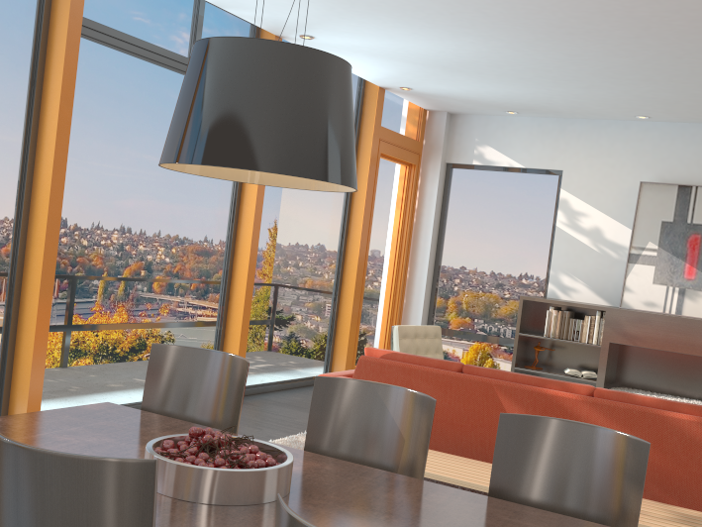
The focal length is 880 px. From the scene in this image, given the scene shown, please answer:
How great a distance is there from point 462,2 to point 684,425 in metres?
3.09

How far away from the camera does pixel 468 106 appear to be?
31.8ft

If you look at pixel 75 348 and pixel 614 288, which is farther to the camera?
pixel 614 288

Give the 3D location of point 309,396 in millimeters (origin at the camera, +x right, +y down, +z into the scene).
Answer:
(-393, 1261, 8293)

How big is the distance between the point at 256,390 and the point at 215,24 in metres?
3.26

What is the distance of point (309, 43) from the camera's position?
760 cm

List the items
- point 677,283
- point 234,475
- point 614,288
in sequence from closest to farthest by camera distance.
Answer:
point 234,475, point 677,283, point 614,288

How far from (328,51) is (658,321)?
4068 millimetres

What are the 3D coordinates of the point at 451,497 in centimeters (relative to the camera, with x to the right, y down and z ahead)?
(31, 72, 268)

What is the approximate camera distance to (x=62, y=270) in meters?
5.95

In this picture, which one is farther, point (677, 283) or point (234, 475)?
point (677, 283)

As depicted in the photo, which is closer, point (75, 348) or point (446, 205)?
point (75, 348)

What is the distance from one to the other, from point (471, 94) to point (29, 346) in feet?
17.2

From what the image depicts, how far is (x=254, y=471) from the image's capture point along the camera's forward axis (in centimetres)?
238

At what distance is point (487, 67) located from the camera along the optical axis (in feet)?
25.2

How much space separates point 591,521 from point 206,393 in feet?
5.13

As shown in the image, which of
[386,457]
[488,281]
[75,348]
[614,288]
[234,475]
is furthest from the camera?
[488,281]

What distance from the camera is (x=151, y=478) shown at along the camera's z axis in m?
1.77

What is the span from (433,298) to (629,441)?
7.70 m

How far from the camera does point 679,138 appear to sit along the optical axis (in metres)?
9.10

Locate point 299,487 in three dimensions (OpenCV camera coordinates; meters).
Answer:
(-0.15, 0.67, 2.60)

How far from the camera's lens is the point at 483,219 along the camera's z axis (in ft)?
33.3

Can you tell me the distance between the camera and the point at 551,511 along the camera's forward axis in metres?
2.79
